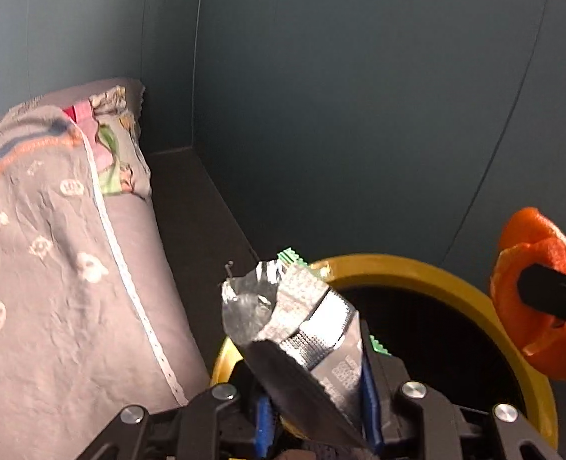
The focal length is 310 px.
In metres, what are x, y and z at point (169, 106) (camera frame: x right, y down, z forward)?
(-0.609, -0.657, 1.469)

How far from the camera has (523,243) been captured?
10.5 centimetres

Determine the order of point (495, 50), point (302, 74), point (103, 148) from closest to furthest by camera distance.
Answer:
point (495, 50), point (103, 148), point (302, 74)

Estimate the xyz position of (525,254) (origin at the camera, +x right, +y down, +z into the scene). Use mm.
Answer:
(101, 8, 100)

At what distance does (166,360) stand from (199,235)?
34.90 inches

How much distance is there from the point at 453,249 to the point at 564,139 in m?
0.211

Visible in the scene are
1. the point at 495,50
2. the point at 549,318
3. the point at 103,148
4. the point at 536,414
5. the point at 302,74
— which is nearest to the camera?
the point at 549,318

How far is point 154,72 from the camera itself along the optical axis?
1313 millimetres

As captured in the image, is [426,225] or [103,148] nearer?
[426,225]

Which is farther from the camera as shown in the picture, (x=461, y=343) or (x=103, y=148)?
(x=103, y=148)

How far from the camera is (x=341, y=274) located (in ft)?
0.813

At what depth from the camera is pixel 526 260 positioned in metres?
0.099

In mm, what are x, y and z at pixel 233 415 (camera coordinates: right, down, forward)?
(-14, 48, 70)

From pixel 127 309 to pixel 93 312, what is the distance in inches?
1.48

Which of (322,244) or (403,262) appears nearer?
(403,262)

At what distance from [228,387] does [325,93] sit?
0.560 meters

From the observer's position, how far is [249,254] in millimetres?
1046

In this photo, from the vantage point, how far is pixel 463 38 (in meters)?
0.270

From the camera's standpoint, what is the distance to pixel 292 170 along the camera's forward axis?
2.335ft

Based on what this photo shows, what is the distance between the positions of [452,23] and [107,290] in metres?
0.497

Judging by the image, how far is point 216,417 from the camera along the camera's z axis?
0.065 meters

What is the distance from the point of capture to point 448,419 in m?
0.056

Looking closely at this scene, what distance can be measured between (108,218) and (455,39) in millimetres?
504
